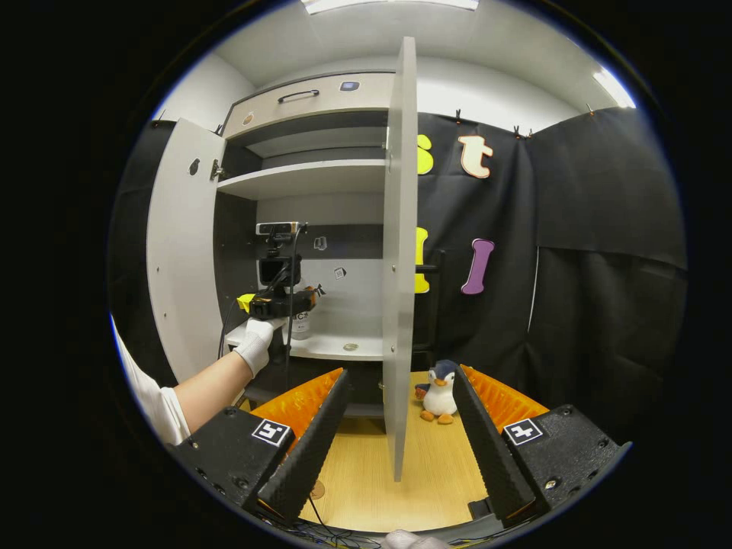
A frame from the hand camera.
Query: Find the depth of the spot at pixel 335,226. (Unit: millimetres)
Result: 617 mm.
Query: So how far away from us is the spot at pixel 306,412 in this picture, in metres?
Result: 0.092 m.
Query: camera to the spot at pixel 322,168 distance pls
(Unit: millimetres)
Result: 399 mm.
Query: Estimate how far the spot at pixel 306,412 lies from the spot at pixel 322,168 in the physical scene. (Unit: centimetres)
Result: 44.1 cm.
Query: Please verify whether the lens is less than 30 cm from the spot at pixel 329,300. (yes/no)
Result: No.
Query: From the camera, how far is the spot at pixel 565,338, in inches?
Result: 26.4 in.
